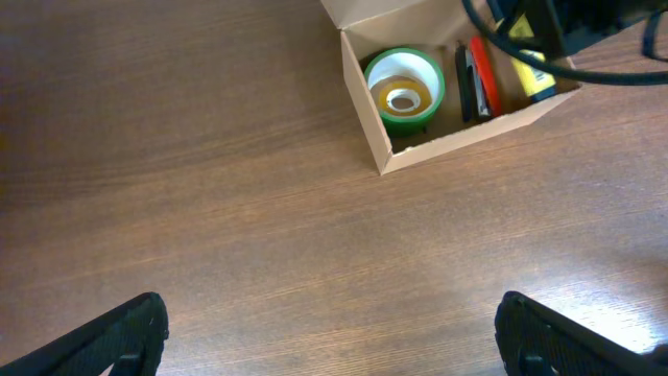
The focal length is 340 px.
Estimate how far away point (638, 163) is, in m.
0.392
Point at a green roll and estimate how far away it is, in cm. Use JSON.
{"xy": [402, 63], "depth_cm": 38.7}
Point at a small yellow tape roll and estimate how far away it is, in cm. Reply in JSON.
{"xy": [400, 87], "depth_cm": 41.1}
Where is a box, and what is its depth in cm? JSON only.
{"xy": [428, 25], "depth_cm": 39.4}
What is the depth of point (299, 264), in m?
0.396
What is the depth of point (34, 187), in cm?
43.5
